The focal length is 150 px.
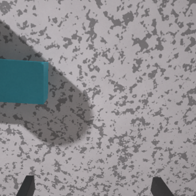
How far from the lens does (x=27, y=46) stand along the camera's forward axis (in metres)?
0.177

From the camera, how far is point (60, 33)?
179mm

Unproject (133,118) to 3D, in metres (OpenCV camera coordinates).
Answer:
(0.047, 0.028, 0.220)

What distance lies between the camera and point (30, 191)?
0.118 m

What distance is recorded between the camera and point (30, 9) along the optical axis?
0.553 feet

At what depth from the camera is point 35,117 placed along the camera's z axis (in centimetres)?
19.8

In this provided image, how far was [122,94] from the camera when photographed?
0.209 meters

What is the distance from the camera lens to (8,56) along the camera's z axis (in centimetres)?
17.5

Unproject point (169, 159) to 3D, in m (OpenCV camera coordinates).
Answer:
(0.106, 0.093, 0.246)

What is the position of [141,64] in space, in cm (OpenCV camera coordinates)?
(5.2, -4.0, 20.3)

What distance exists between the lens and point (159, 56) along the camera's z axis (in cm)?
20.4

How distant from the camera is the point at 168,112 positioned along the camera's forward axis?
0.225 meters
